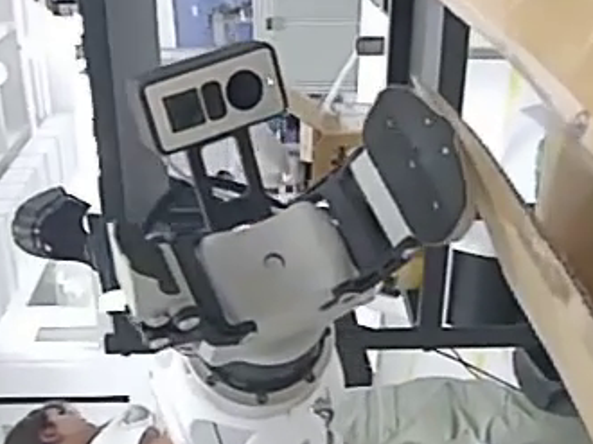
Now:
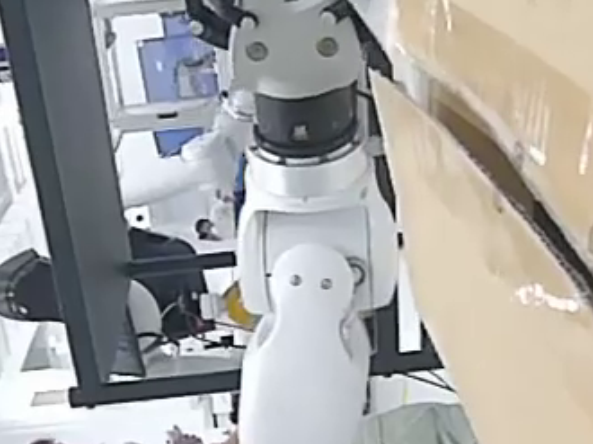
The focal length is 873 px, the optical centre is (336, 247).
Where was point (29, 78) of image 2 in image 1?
[96, 12]
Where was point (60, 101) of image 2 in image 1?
[120, 39]
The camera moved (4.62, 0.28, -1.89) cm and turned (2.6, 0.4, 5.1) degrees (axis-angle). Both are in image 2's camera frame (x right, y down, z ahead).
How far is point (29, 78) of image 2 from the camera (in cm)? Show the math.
Same point in image 1: (96, 12)
Lens distortion: small
Without the rotation = (96, 12) rotated by (-2.6, -0.4, -5.1) degrees = (74, 76)
Shift in x = 74 - 29 = 45 px
Pixels from centre = 74 - 336 = -262 px
Depth = (focal length × move right - pixels from centre × move ahead) / shift = (873 × 4.62 - (-262) × (-1.89)) / 45 = (4033.26 - 495.18) / 45 = 3538.08 / 45 = 78.6 cm
